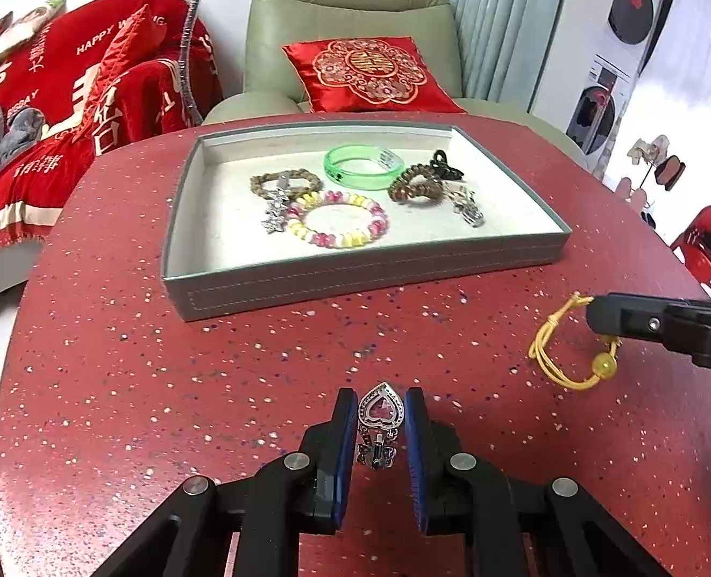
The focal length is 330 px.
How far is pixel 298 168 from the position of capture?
1.002 ft

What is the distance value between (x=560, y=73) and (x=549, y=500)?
4.628 feet

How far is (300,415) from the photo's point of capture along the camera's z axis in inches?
5.93

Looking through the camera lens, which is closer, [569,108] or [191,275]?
[191,275]

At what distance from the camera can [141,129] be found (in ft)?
1.860

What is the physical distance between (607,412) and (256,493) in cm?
20.9

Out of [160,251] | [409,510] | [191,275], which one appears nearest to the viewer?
[409,510]

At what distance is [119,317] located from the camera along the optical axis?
17.9 cm

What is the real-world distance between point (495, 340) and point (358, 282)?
0.091 metres

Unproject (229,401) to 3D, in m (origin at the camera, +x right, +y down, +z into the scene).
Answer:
(-0.064, 0.056, 0.152)

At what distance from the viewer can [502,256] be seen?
22.0 centimetres

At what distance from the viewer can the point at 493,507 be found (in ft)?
0.184

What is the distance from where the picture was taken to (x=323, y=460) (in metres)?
0.078

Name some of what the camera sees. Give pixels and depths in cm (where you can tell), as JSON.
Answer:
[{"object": "red cushion", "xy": [372, 71], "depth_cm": 73.7}, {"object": "pink-and-yellow bead bracelet", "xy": [343, 219]}, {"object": "brown coil tie", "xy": [416, 184]}, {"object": "red speckled table", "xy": [163, 402], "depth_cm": 14.6}, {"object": "grey tray", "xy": [367, 273], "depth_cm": 19.4}, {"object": "green bangle", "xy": [362, 165]}]

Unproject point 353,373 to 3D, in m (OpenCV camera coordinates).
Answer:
(-0.002, 0.044, 0.169)

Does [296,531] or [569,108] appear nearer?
[296,531]

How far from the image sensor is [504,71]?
93.3 cm

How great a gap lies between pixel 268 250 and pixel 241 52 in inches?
56.63
